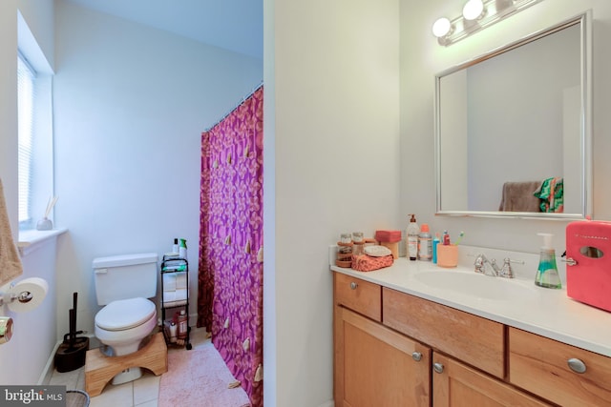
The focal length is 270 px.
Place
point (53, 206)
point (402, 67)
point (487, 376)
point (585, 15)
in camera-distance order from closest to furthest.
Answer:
point (487, 376), point (585, 15), point (402, 67), point (53, 206)

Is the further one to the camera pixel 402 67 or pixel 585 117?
pixel 402 67

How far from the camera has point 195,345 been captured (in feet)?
7.38

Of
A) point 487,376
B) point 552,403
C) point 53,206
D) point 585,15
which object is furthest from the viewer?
point 53,206

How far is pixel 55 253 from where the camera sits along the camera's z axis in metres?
2.04

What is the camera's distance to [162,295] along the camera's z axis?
219cm

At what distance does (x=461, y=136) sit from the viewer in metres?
1.46

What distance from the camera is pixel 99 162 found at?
7.25 feet

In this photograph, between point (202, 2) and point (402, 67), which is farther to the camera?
point (202, 2)

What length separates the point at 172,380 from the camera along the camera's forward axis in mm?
1803

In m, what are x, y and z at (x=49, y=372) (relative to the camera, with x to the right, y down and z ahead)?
(-1.74, 1.15, 1.82)

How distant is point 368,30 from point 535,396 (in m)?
1.83

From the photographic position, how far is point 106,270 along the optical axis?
6.81 feet

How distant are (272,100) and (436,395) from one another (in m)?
1.40

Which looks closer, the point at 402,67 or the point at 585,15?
the point at 585,15

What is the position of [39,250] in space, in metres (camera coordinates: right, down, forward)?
(-1.62, 0.28, 1.64)

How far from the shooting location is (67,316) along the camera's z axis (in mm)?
2113

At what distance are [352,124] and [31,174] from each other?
2312 millimetres

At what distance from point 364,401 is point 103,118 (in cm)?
271

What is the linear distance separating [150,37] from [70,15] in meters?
0.55

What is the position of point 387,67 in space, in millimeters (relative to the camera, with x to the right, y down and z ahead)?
(517, -864, 1701)

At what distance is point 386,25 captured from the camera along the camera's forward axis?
1.70 m

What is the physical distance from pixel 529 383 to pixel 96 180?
2.83 m
